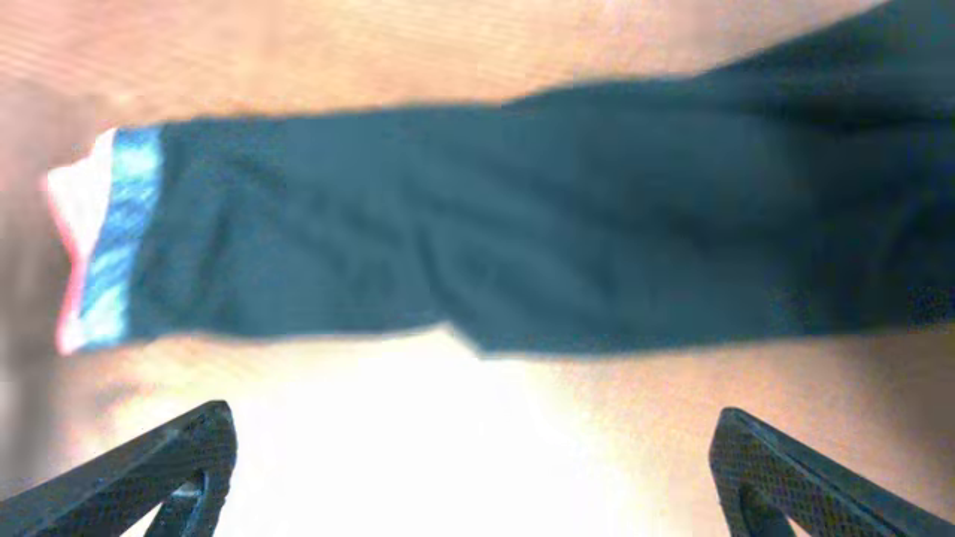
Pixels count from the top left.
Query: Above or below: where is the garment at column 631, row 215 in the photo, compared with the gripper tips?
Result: The garment at column 631, row 215 appears above the gripper tips in the photo.
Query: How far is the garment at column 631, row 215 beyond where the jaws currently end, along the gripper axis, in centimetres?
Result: The garment at column 631, row 215: 20.6 centimetres.
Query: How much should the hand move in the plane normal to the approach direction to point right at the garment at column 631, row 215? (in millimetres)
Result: Go 94 millimetres to the right and 22 millimetres down.
